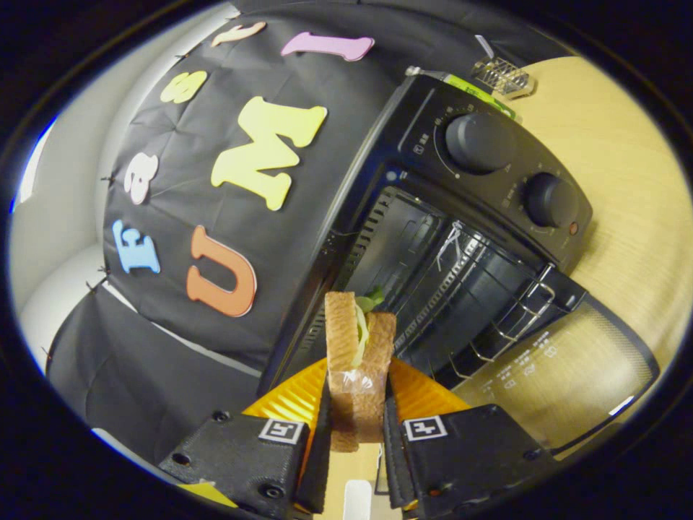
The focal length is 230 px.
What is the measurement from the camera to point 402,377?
0.100 m

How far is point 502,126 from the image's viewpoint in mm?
68

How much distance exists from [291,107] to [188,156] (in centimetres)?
38.3

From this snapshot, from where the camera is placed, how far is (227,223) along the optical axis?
2.002ft

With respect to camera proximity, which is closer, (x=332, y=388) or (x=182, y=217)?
(x=332, y=388)

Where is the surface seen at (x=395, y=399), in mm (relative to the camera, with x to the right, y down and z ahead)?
(21, 69, 82)

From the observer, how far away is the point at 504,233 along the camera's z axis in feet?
0.347

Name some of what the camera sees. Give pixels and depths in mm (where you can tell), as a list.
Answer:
- sandwich (359,354)
- black toaster oven (465,209): 102 mm
- wire rack (516,303)
- light wooden table (624,188)
- white wall (61,217)

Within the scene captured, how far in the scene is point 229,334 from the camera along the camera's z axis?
727 mm

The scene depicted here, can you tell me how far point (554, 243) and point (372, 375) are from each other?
0.138 m

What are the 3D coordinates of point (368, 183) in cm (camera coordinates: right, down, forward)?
(1.0, -3.9, 9.8)

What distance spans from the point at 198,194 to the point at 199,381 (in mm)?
813

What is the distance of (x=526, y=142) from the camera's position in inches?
3.05

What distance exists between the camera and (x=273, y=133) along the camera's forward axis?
1.722 ft

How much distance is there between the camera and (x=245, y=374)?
2.611 ft

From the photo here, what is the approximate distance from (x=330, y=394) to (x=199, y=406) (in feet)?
3.083

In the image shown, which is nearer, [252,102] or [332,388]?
[332,388]

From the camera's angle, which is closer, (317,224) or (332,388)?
(332,388)
